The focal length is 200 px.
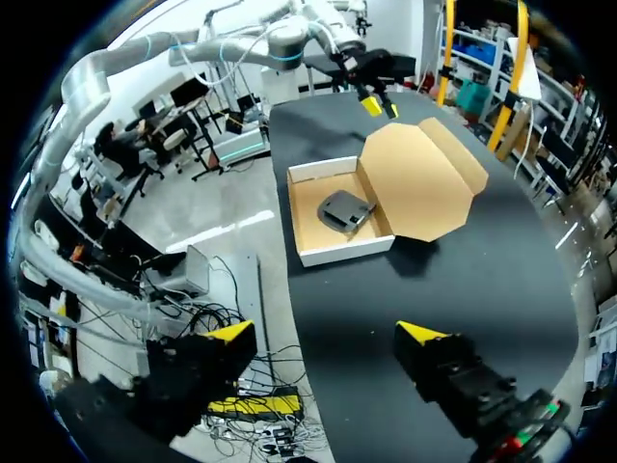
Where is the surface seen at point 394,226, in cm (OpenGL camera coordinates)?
(11.1, 3.3, -29.6)

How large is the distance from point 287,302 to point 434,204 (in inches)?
36.14

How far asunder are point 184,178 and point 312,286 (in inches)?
88.67

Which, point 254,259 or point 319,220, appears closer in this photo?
point 319,220

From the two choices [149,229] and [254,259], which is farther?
[149,229]

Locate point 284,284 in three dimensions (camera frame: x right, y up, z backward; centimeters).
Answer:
(-20.8, -20.3, -109.6)

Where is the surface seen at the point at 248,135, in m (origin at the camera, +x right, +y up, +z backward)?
(-0.616, 0.929, -1.412)

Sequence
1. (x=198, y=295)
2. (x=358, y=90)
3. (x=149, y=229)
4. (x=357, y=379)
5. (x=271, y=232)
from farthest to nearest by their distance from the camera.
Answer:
(x=149, y=229) > (x=271, y=232) > (x=198, y=295) > (x=358, y=90) > (x=357, y=379)

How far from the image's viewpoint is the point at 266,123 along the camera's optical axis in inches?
63.42

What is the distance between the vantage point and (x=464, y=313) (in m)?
0.258

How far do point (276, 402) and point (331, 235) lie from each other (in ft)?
3.048

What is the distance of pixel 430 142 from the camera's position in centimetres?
30.5

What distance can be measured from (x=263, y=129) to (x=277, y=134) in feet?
4.336

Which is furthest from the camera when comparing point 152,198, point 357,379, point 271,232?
point 152,198

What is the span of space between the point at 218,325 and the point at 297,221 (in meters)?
0.859

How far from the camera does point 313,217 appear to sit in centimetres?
36.5

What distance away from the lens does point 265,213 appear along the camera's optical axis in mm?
1361

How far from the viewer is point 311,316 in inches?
11.22

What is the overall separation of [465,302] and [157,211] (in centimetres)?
243.3

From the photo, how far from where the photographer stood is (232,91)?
128.1cm

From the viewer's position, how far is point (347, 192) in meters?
0.361

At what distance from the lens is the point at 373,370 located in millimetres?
240

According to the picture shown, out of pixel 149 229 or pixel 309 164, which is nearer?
pixel 309 164
